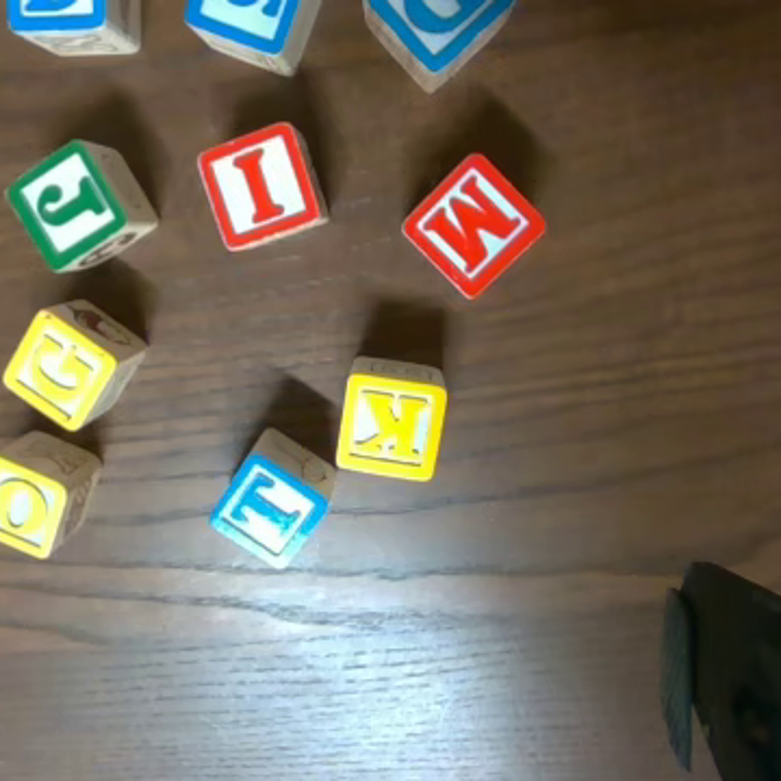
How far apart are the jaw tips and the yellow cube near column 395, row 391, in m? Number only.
0.126
